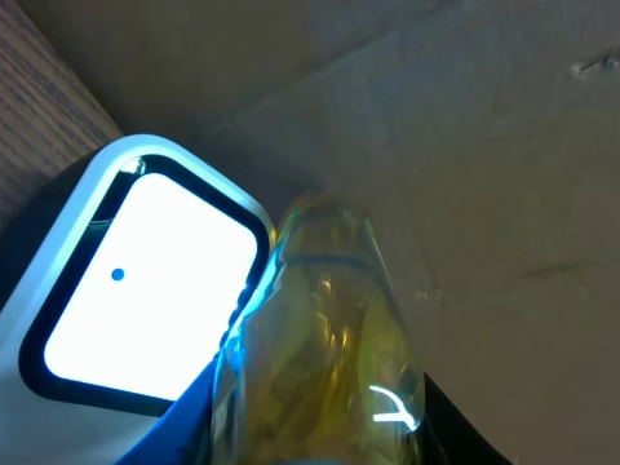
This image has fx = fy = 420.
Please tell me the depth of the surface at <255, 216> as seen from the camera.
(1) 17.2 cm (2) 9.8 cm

(1)

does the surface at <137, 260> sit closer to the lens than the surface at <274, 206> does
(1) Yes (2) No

(1)

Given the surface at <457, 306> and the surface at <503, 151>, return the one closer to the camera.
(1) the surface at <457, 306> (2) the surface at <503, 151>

(2)

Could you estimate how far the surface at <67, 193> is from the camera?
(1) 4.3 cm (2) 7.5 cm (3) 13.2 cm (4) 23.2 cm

(3)

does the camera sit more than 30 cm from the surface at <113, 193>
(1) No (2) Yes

(1)

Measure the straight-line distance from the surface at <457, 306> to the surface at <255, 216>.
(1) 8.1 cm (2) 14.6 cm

(2)

